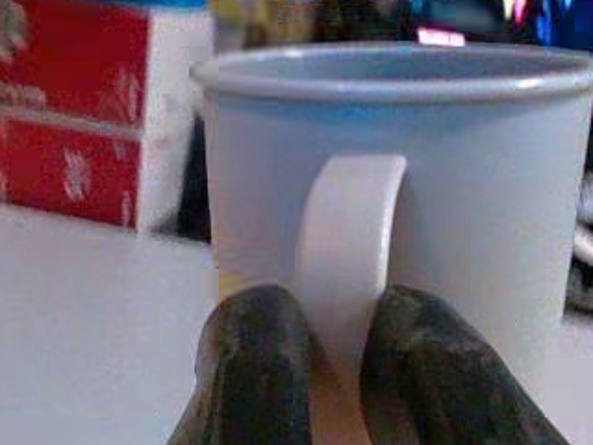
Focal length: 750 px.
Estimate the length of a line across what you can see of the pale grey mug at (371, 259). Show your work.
Physical size ≈ 6.6 cm
Endpoints: (215, 259), (567, 259)
Size in pixels = 567 - 215 = 352 px
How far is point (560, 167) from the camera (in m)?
0.124
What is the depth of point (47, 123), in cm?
69.9
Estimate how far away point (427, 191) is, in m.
0.114
